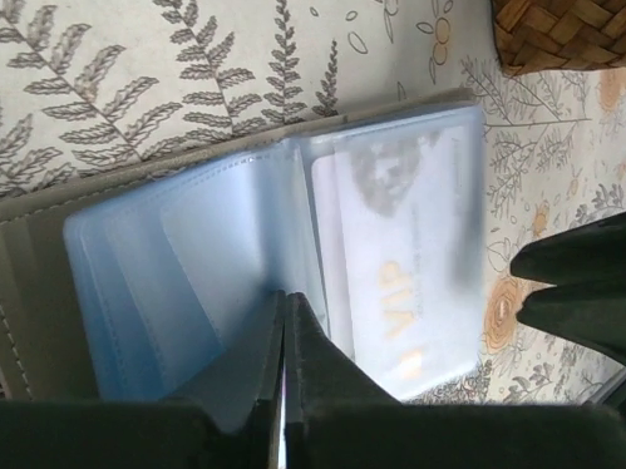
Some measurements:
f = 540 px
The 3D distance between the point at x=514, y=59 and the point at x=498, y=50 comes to 0.8 cm.
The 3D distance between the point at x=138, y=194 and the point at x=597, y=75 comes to 29.8 cm.
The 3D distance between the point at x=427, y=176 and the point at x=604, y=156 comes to 23.5 cm.
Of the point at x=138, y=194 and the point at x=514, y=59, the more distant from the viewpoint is the point at x=514, y=59.
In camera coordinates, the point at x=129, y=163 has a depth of 11.6 cm.
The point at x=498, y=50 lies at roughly 22.3 cm from the camera.
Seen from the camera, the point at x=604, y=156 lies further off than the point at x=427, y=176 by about 17.8 cm.
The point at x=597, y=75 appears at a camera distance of 31.7 cm.
